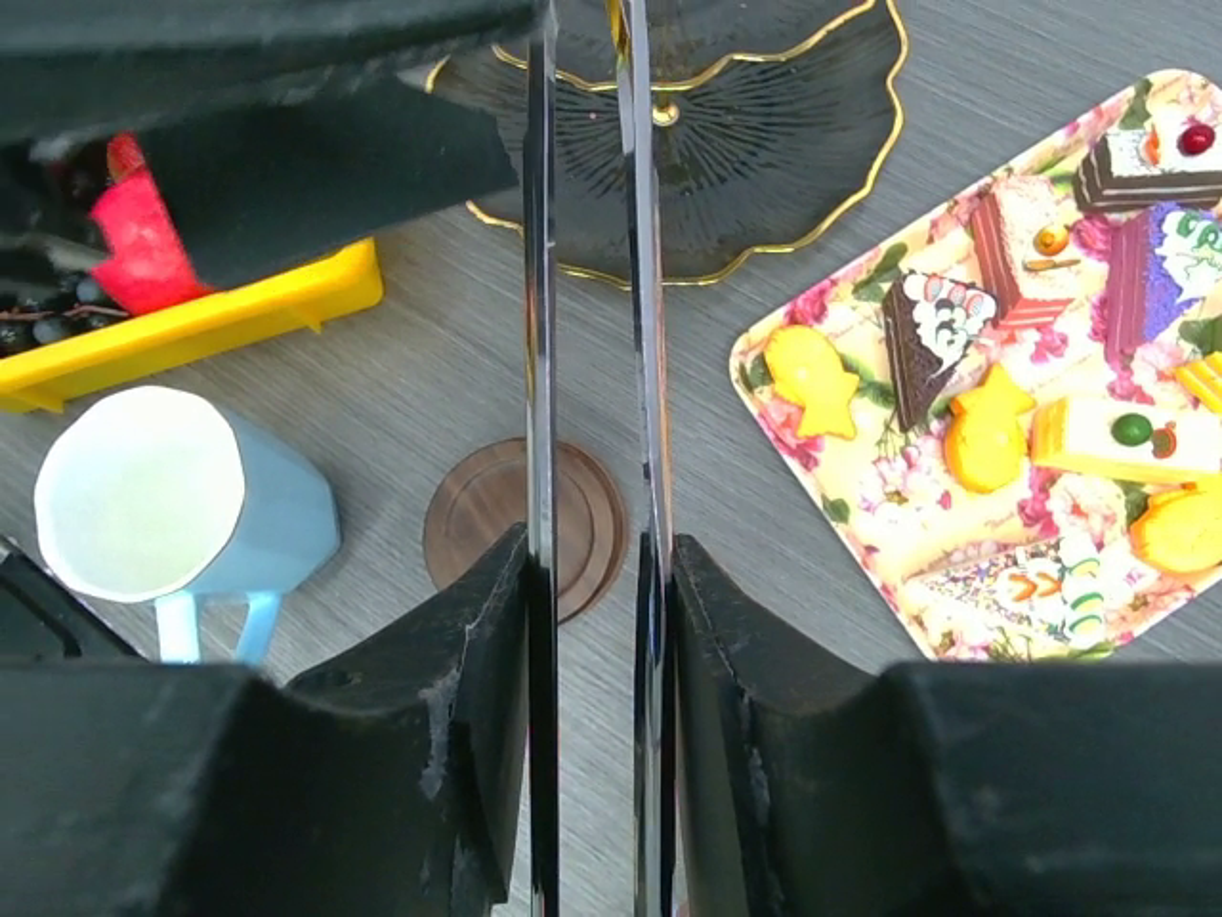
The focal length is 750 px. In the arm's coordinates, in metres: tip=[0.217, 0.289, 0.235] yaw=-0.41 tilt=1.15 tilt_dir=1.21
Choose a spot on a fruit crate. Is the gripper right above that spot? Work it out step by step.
Fruit crate: at (340, 285)
Where the gripper would land: (658, 617)
Error right in the picture ≈ -0.145 m
Error up in the picture ≈ 0.148 m
Picture right, in the arm's axes = (cos(yaw), sin(yaw)) = (cos(-0.41), sin(-0.41)) = (0.917, -0.399)
Picture up, in the arm's axes = (-sin(yaw), cos(yaw)) = (0.399, 0.917)
Move = error right × picture right + error up × picture up = -0.145 × (0.917, -0.399) + 0.148 × (0.399, 0.917) = (-0.074, 0.194) m
New position = tip + move = (0.217, 0.289) + (-0.074, 0.194) = (0.143, 0.483) m
Distance to move = √((-0.074)² + 0.194²) = 0.208 m
Lined up (within 0.02 m)? 0.208 ≥ 0.02, so no
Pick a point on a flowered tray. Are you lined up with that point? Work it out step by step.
Flowered tray: at (919, 533)
Where the gripper would land: (658, 617)
Error right in the picture ≈ 0.123 m
Error up in the picture ≈ 0.037 m
Picture right, in the arm's axes = (cos(yaw), sin(yaw)) = (cos(-0.41), sin(-0.41)) = (0.917, -0.399)
Picture up, in the arm's axes = (-sin(yaw), cos(yaw)) = (0.399, 0.917)
Move = error right × picture right + error up × picture up = 0.123 × (0.917, -0.399) + 0.037 × (0.399, 0.917) = (0.128, -0.015) m
New position = tip + move = (0.217, 0.289) + (0.128, -0.015) = (0.345, 0.274) m
Distance to move = √(0.128² + (-0.015)²) = 0.129 m
Lined up (within 0.02 m)? 0.129 ≥ 0.02, so no
